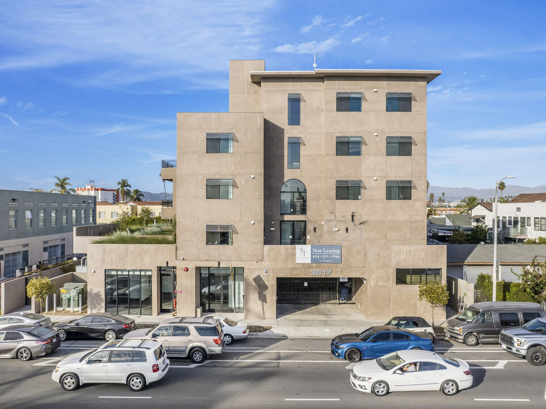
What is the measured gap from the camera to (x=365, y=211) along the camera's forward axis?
26595 mm

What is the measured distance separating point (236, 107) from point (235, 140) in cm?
444

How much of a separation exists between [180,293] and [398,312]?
1453cm

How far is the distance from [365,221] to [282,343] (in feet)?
35.6

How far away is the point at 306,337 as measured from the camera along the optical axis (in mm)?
21299

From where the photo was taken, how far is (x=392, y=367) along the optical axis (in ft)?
43.8

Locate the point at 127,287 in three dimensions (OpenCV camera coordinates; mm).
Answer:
(-9874, 5661, 25854)

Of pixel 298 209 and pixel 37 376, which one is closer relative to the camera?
pixel 37 376

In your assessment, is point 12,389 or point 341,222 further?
point 341,222

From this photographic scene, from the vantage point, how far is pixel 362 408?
488 inches

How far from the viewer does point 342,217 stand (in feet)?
88.1

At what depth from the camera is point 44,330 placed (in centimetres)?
1800

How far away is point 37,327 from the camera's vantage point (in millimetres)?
18107

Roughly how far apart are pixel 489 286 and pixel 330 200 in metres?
12.4

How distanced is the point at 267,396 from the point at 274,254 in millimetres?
12146

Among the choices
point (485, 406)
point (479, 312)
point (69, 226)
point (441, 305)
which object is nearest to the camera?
point (485, 406)

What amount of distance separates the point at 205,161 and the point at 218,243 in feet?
18.2

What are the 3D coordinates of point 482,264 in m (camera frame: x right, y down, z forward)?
(15.84, 4.54, 27.99)

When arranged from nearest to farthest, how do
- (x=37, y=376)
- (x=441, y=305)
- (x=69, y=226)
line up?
(x=37, y=376), (x=441, y=305), (x=69, y=226)

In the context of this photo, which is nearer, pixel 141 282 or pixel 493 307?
pixel 493 307

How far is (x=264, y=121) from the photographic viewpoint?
26591 millimetres

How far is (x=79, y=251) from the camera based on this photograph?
92.6 feet

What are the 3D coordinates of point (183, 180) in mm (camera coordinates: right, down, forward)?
(-5995, -1628, 25361)
